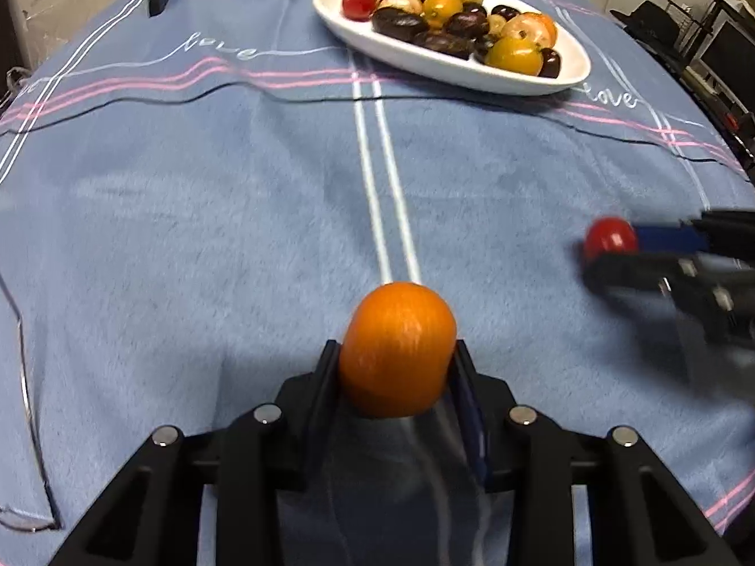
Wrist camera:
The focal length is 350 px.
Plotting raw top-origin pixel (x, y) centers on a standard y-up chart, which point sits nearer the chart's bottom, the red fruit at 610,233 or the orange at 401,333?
The red fruit.
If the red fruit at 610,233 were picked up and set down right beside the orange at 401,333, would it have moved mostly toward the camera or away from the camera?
Toward the camera.
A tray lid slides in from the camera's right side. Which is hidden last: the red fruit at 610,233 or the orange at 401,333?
The orange.
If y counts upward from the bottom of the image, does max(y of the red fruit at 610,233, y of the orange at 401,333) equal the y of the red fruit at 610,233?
Yes.
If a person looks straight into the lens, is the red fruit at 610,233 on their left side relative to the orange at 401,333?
Yes.
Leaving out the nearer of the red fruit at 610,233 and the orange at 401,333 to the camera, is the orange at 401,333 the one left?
No.
